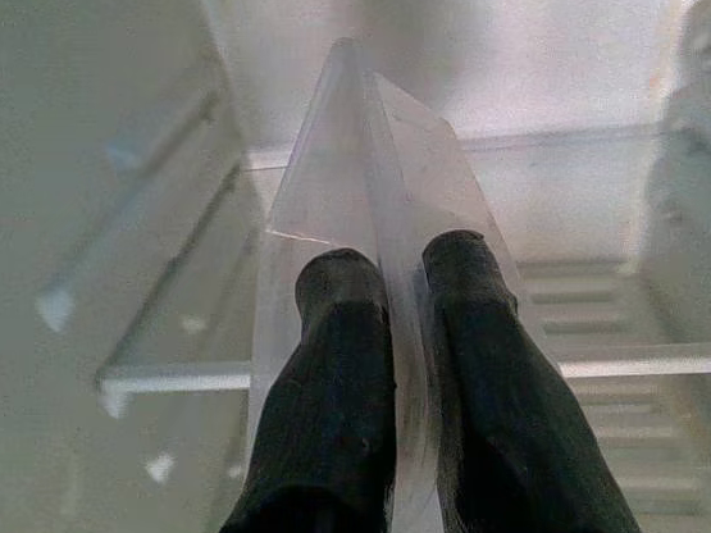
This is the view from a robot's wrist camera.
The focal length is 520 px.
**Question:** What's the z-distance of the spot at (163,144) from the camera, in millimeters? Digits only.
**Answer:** 312

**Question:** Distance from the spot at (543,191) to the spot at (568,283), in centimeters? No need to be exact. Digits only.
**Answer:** 9

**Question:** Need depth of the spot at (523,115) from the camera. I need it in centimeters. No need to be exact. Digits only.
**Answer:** 38

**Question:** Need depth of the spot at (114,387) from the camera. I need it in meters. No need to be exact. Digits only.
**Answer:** 0.25

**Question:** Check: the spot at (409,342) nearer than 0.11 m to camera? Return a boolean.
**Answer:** True

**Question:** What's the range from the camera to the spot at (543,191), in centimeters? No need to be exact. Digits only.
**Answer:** 42

